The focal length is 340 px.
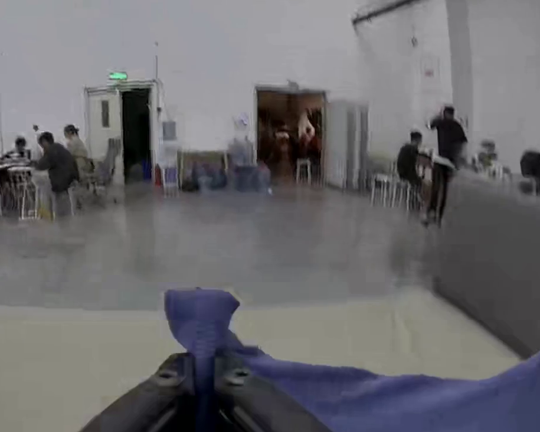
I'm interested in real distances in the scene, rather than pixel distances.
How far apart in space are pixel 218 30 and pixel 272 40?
1160mm

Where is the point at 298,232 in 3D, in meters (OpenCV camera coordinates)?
(0.353, 0.199, 4.166)

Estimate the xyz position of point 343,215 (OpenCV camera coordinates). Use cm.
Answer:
(112.0, -1.1, 505.8)

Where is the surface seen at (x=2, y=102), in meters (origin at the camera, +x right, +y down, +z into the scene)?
(-5.406, -2.388, 5.122)

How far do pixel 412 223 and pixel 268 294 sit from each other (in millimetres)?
3101

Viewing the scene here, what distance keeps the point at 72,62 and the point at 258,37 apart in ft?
12.725

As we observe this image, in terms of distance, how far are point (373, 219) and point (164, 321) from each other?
13.811 ft

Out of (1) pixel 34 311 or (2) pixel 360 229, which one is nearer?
(1) pixel 34 311

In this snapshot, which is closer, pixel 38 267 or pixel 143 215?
pixel 38 267

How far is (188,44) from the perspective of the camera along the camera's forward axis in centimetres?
607.5

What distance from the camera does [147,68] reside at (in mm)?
5951

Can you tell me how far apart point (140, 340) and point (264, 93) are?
6859 millimetres

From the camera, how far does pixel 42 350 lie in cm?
81.8

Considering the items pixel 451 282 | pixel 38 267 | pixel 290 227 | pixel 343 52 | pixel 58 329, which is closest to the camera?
pixel 58 329

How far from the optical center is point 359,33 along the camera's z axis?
23.111 feet

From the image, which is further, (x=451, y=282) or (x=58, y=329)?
(x=451, y=282)

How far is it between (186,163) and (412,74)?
594.1 centimetres

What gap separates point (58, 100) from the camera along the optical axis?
553.5 centimetres

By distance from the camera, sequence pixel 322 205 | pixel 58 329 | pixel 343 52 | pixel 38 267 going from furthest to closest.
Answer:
pixel 343 52, pixel 322 205, pixel 38 267, pixel 58 329

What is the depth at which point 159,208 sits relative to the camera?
4.858 metres

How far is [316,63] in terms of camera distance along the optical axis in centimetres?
695.6

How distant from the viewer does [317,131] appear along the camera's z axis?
309.04 inches

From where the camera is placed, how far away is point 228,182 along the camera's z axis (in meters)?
6.268
